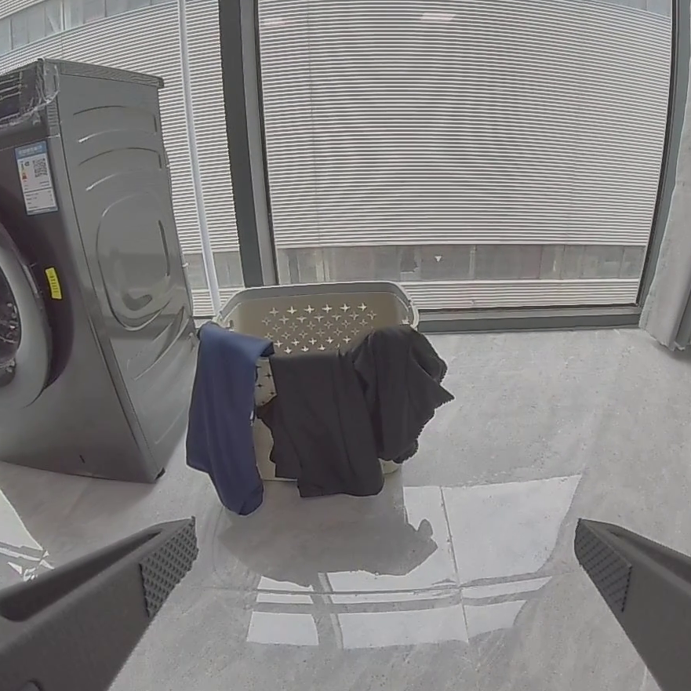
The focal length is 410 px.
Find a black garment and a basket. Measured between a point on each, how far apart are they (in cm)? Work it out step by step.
Black garment: pixel (398, 364), depth ~ 66.3 cm
Basket: pixel (314, 318), depth ~ 91.6 cm
Difference across the image ~ 19.1 cm
Depth difference = 91.6 - 66.3 = 25.3 cm
Straight-line distance = sqrt(difference across the image**2 + depth difference**2) = sqrt(19.1**2 + 25.3**2) = 31.7 cm
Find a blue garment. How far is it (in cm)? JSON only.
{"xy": [220, 434], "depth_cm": 65.1}
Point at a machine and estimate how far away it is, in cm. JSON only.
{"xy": [26, 213], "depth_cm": 52.3}
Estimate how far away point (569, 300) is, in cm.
150.1
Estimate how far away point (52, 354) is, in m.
0.63
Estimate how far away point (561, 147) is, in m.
1.25
